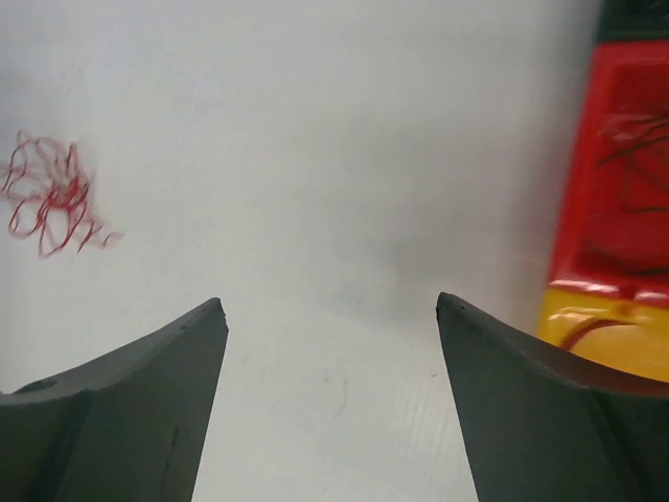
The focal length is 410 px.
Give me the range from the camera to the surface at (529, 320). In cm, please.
27.7 centimetres
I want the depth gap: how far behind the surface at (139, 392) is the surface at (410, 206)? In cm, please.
22.0 centimetres
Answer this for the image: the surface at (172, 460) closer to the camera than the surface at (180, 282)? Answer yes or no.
yes
